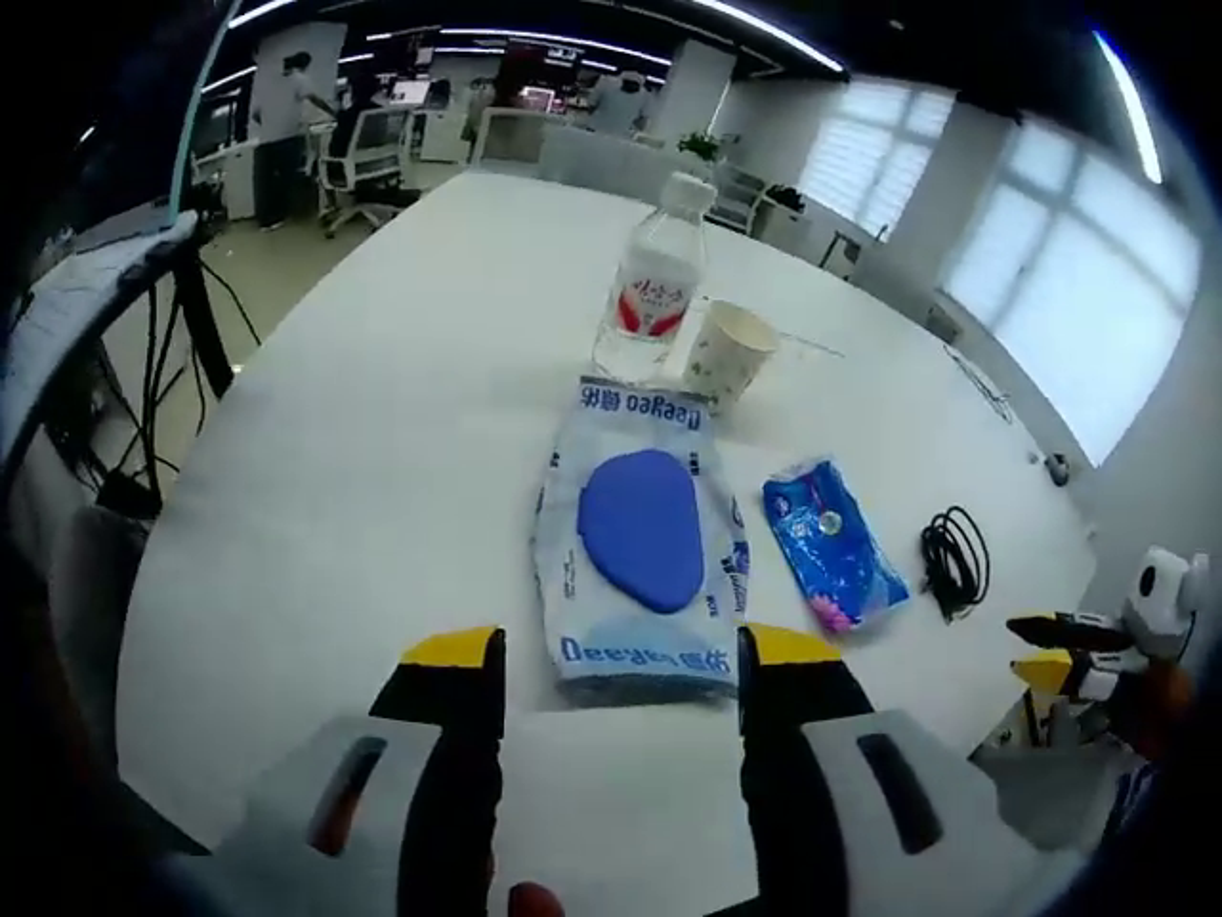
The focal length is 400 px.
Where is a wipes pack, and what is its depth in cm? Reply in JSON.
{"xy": [642, 639], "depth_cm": 17.9}
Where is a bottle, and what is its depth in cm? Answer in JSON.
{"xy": [659, 276], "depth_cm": 24.0}
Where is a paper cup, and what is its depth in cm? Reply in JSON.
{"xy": [736, 339], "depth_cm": 27.6}
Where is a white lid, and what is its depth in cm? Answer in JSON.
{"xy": [684, 191], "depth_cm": 20.7}
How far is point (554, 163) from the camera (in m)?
0.869
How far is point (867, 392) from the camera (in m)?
0.507
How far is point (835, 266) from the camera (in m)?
2.651
